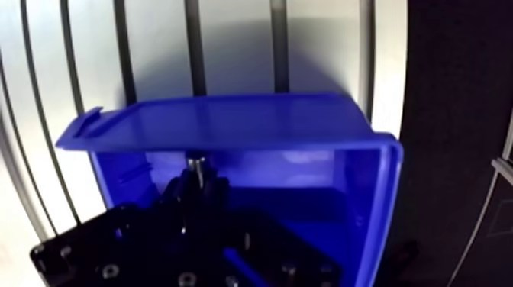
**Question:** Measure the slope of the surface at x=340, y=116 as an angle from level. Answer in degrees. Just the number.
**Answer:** 88

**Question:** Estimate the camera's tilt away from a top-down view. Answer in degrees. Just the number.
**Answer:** 25

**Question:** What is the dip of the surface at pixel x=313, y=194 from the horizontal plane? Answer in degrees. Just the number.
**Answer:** 21

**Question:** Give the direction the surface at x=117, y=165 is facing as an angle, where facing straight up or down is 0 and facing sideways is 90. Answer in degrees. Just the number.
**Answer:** 62

